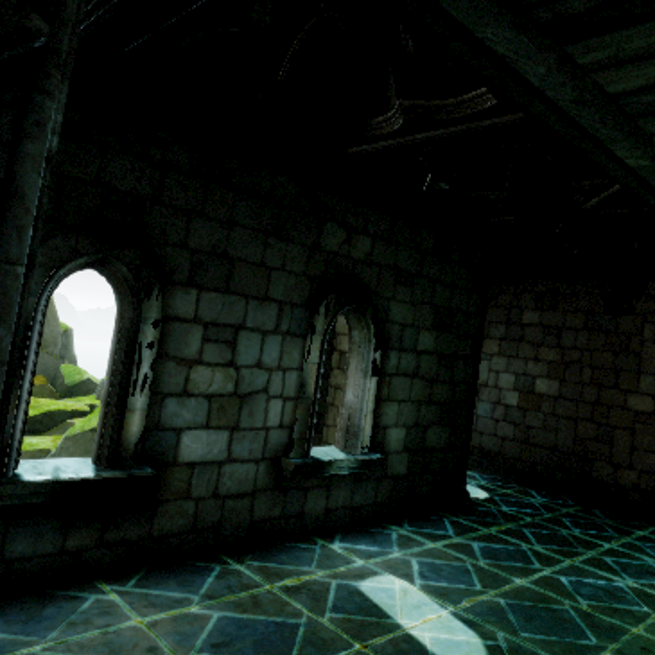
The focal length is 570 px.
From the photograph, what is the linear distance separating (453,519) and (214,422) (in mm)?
4157

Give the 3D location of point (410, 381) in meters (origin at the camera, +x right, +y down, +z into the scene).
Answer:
(1.21, 0.76, 8.19)

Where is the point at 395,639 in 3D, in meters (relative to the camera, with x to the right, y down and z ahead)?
(0.58, 2.56, 4.82)

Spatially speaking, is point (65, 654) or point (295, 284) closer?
point (65, 654)

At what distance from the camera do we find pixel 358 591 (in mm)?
5692

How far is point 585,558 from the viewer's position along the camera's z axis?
725 cm

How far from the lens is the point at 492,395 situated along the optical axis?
1248 cm

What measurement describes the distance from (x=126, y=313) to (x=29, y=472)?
60.6 inches

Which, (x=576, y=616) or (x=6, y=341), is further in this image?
(x=576, y=616)

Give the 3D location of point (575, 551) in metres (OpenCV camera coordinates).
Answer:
(3.33, 2.99, 7.50)

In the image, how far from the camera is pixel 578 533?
8.33 metres

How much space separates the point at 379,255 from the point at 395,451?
276 centimetres

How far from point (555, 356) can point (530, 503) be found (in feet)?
10.4

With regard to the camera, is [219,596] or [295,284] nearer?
[219,596]

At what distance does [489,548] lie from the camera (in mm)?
7308

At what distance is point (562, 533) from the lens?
8254 mm

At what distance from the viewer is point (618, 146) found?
4.90 m

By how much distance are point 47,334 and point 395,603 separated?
24217mm

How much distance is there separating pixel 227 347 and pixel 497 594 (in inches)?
150

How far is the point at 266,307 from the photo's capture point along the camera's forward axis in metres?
6.53

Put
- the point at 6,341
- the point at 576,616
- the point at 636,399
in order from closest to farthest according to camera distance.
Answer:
the point at 6,341
the point at 576,616
the point at 636,399

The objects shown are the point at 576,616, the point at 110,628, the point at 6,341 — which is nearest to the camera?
the point at 6,341

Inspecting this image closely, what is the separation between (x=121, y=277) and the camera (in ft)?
18.1
